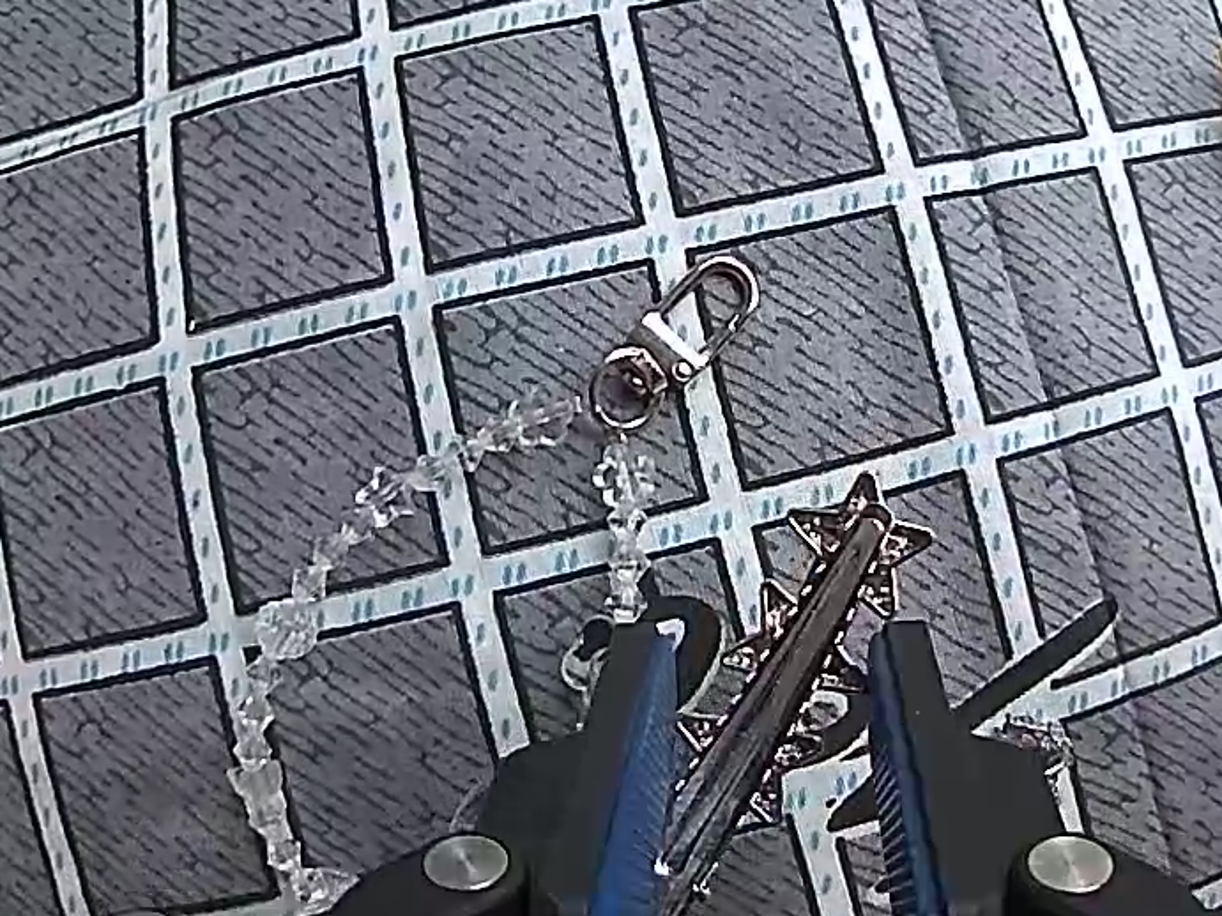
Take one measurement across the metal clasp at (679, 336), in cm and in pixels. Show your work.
True span ≈ 3.3 cm
Edge pixels: (600, 422), (747, 264)
Apparent span = √((747 - 600)² + (422 - 264)²) = 216 px
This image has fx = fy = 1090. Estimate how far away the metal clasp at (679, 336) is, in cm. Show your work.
Distance from the camera = focal length · true span / apparent span = 1090 · 3.3 / 216 = 16.7 cm
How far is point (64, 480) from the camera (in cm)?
14.6
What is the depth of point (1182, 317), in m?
0.181
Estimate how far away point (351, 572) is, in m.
0.152
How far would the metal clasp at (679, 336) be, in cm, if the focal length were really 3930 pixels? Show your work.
Distance from the camera = focal length · true span / apparent span = 3930 · 3.3 / 216 = 60.0 cm
